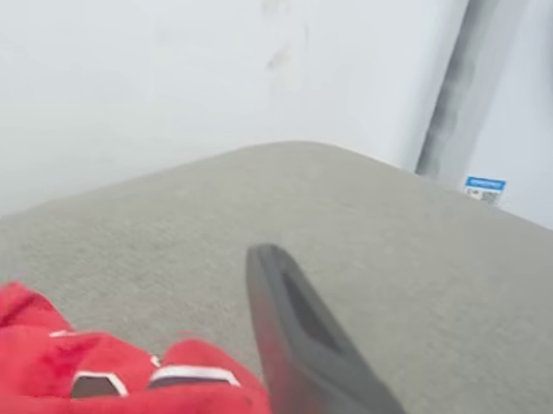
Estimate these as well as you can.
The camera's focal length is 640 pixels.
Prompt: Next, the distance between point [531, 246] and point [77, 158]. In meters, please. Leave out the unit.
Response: 0.410

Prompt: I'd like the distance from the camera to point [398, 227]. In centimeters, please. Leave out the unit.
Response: 51.2

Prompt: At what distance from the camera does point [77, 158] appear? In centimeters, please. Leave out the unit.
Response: 62.7

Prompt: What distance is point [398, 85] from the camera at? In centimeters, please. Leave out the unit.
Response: 103.4

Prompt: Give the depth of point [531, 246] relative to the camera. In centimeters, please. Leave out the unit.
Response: 52.9

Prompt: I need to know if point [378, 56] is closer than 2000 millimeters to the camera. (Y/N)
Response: Y

